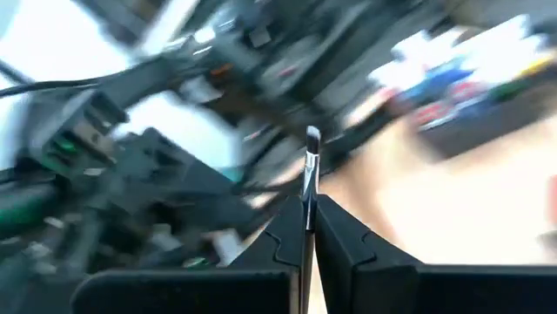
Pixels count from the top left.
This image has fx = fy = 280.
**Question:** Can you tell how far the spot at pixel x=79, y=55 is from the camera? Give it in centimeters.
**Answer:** 281.1 cm

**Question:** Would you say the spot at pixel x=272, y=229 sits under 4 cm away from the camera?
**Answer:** no

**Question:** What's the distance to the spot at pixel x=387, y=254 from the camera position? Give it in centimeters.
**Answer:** 6.2 cm

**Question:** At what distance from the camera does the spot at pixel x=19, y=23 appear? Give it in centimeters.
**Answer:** 258.6 cm

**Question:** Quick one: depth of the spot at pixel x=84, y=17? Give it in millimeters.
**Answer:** 2837 mm

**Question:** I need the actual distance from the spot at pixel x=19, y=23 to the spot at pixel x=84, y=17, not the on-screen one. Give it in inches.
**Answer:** 20.4 in

